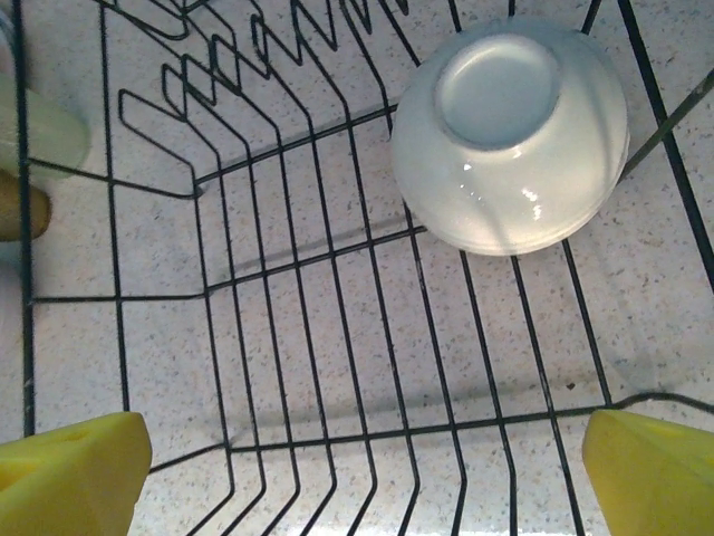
Between the cream cup at x=514, y=134 and the surface at x=158, y=199, the more distant from the lens is the surface at x=158, y=199.
The camera depth at the surface at x=544, y=42 is 7 inches.
Along the camera's viewing axis, the surface at x=64, y=204 is 16 inches out.
Out of the surface at x=298, y=414 and the surface at x=494, y=413, closest to the camera is the surface at x=494, y=413.
From the viewpoint of this photo, the surface at x=437, y=307 is 10 inches away.
